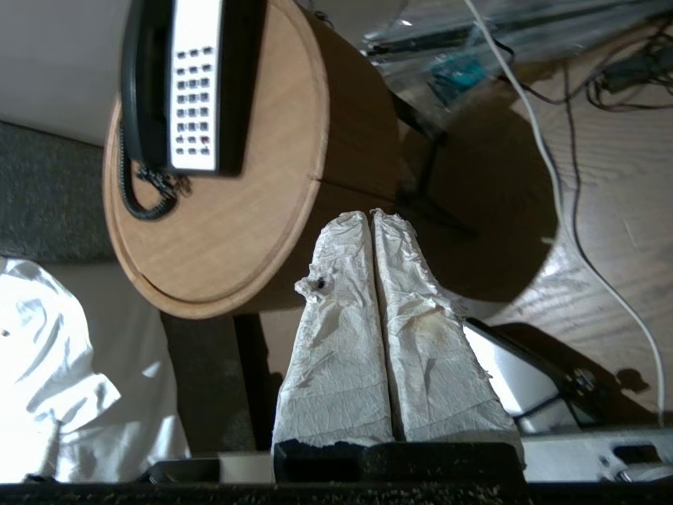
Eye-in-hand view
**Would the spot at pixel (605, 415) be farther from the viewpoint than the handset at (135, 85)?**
yes

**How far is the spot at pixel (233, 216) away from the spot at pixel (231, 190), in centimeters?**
3.0 cm

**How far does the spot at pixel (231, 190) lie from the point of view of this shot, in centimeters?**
51.2 cm

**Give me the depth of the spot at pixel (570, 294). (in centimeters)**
81.0 cm

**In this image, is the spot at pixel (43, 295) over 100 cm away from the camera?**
no

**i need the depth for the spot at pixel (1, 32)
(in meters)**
0.660 m

